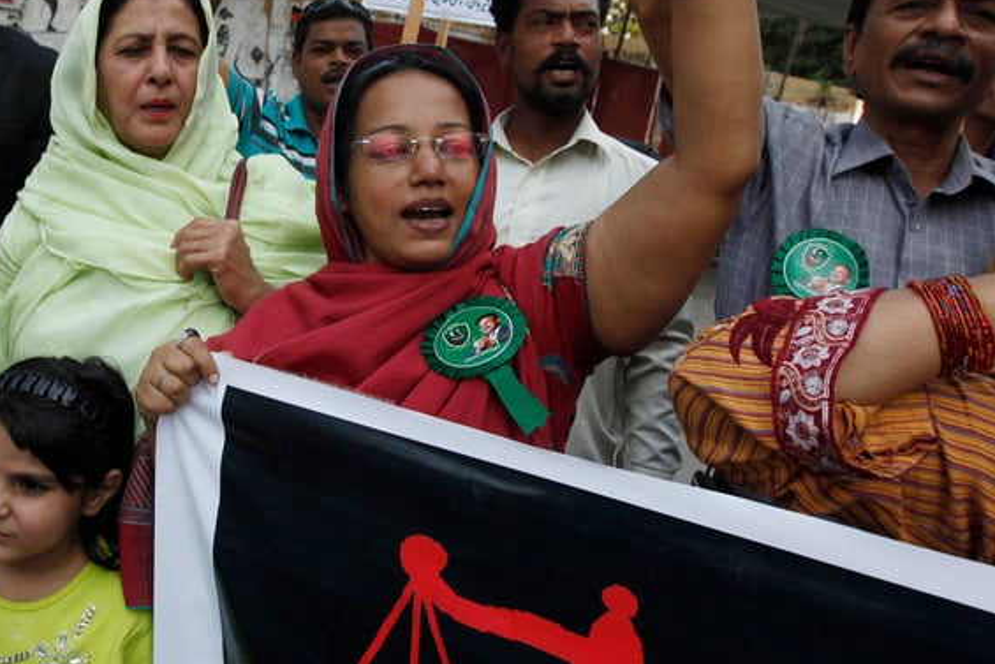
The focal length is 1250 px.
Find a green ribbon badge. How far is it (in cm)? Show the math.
Location: (485, 353)
Edges: (449, 309), (543, 425)
Apparent size = √((543 - 449)² + (425 - 309)²) = 149 px
Physical size ≈ 14.8 cm
Depth = focal length · physical size / apparent size = 1250 · 14.8 / 149 = 124.2 cm
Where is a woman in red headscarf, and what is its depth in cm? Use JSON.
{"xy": [437, 185], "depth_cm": 129.4}
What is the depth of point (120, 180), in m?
1.629
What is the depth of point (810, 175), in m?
1.488
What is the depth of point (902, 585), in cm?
94.1
